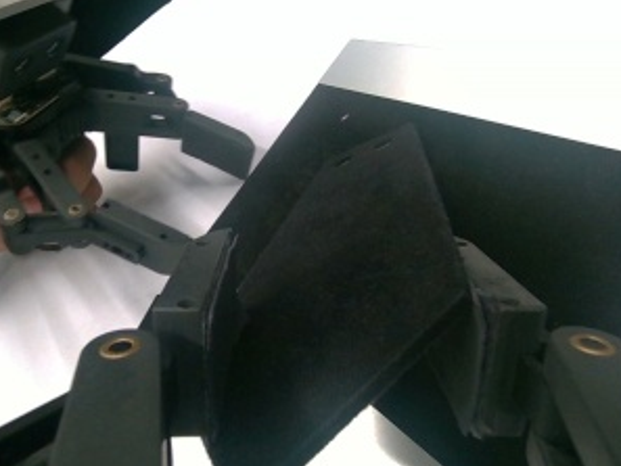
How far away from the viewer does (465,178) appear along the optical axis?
0.143m

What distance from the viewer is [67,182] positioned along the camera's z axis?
175mm

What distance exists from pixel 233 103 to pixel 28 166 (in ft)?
0.487

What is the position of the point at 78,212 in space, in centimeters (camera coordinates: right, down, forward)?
(-8.9, -0.8, 16.9)

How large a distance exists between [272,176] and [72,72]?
11.7cm

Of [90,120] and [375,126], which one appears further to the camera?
[90,120]

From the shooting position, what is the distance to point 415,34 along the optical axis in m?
0.263

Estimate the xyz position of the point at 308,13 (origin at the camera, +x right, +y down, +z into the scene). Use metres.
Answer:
(-0.002, -0.161, 0.332)

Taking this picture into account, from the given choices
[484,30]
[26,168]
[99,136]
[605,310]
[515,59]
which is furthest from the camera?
[99,136]

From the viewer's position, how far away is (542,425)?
2.63 inches

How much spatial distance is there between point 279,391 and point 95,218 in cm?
12.8

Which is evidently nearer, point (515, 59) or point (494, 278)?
point (494, 278)

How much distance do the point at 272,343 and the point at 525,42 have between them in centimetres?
20.7

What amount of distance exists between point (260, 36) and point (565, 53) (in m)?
0.214

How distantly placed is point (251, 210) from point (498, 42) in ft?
0.489

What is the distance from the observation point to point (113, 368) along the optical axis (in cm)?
6.0

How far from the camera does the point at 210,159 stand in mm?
236

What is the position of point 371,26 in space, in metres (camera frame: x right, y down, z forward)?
(0.038, -0.130, 0.287)

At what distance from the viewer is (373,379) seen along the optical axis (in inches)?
2.74

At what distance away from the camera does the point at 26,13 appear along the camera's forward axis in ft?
0.565

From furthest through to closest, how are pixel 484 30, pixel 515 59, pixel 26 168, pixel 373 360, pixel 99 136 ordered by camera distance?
pixel 99 136 → pixel 484 30 → pixel 515 59 → pixel 26 168 → pixel 373 360

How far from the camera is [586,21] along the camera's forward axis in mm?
215

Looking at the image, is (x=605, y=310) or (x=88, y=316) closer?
(x=605, y=310)
